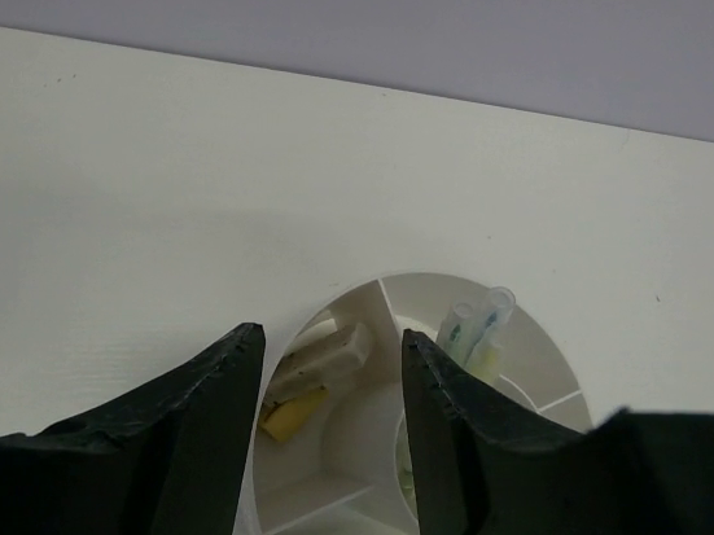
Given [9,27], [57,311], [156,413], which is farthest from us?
[9,27]

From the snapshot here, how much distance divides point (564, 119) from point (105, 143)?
13.09 inches

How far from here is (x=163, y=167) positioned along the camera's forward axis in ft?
0.96

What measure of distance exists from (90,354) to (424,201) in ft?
0.72

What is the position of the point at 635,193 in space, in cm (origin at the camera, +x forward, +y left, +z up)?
(40.7, -22.2, 5.9)

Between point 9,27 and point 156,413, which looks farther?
point 9,27

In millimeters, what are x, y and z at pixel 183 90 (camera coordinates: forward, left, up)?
(310, 106, 108)

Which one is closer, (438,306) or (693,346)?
(438,306)

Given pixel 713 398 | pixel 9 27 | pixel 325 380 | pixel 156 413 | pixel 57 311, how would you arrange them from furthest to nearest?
pixel 713 398 → pixel 9 27 → pixel 57 311 → pixel 325 380 → pixel 156 413

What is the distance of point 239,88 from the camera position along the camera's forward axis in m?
0.32

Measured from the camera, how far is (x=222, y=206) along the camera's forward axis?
296 mm

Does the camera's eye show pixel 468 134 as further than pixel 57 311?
Yes

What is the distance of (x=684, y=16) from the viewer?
313 millimetres

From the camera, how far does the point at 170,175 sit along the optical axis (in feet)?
0.96

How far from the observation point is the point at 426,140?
1.171 feet

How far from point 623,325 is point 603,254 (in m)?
0.05

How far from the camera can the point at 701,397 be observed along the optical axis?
0.37 meters

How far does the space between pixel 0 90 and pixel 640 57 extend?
395 mm

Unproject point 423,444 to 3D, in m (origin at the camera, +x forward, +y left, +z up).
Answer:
(0.105, -0.014, -0.037)

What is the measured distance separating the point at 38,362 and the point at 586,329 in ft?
1.09

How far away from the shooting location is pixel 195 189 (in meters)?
0.29

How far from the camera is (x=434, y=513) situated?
91 millimetres

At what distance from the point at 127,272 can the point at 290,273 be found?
88 mm
